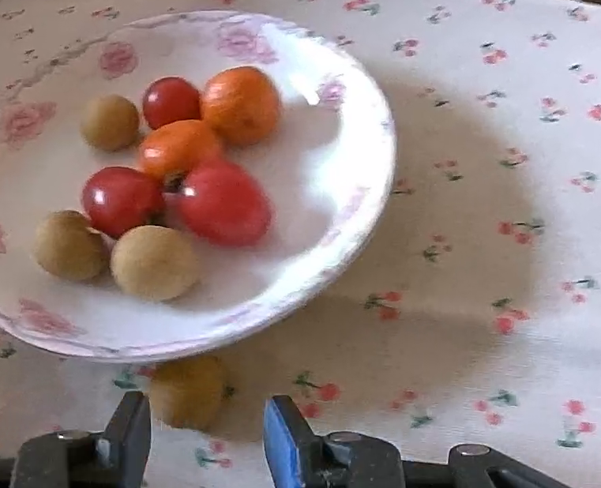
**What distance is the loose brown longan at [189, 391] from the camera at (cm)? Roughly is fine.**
The camera is 18 centimeters from the loose brown longan at [189, 391].

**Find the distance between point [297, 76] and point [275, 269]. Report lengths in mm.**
Roughly 100 millimeters.

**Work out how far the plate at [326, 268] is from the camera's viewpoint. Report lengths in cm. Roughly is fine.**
About 19 centimeters.

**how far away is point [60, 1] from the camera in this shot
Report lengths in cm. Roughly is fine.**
Looks like 36 centimeters.

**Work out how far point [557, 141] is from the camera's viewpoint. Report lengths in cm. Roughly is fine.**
About 26 centimeters.

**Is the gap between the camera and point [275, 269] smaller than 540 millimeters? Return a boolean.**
true

